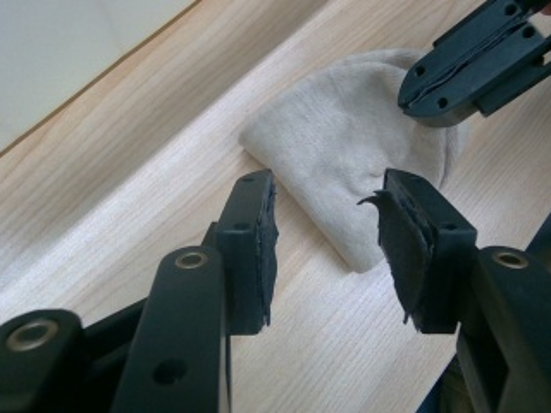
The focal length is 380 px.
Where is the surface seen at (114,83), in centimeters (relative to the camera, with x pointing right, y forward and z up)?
(-7.6, 18.2, 5.8)

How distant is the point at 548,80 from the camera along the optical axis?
212mm

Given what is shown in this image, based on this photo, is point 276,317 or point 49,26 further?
point 276,317

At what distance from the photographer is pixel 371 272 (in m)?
0.177

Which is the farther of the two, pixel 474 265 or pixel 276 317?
pixel 276 317

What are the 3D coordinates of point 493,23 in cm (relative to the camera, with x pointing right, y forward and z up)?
(6.0, 9.8, 5.0)

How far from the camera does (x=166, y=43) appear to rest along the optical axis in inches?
7.43

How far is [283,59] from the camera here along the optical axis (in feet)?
0.638

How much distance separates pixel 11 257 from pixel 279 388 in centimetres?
12.6

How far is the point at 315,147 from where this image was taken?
16.6 centimetres

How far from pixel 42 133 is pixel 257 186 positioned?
128 mm

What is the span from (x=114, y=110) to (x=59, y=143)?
0.091ft

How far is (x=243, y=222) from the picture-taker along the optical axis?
0.263 feet

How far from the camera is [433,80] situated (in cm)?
10.7

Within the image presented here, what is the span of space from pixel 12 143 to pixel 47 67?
4.1cm

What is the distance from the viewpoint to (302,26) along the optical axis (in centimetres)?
20.0

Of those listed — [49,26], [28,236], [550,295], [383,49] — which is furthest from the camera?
[383,49]

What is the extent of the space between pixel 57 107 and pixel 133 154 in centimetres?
3.7

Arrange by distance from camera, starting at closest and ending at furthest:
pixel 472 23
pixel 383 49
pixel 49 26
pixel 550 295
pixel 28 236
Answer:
pixel 550 295, pixel 472 23, pixel 49 26, pixel 28 236, pixel 383 49

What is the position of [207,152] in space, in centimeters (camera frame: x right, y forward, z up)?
(-3.2, 18.0, 2.6)

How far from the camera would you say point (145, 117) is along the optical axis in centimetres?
18.0

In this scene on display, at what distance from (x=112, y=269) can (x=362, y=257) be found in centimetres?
10.9

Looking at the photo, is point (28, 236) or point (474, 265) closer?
point (474, 265)
